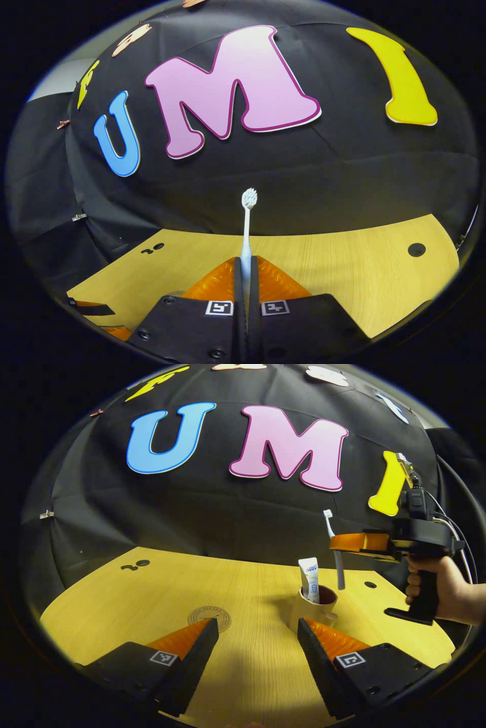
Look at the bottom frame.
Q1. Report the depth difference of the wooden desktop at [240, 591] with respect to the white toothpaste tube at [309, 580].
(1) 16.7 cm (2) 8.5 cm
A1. (1)

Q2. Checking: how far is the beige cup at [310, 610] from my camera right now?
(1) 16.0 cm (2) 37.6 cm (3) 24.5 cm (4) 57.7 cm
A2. (3)

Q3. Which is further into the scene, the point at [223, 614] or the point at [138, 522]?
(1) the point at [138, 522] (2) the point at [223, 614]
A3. (1)

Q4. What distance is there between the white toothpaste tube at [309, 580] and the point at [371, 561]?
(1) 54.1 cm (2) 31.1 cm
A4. (1)

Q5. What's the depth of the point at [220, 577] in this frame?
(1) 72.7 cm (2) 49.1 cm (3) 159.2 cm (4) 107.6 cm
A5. (2)

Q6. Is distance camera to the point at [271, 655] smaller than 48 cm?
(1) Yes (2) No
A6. (1)

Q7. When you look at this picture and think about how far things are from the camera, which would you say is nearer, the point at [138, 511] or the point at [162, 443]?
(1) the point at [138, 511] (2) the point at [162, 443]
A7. (2)

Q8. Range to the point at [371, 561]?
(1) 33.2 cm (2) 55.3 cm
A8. (2)

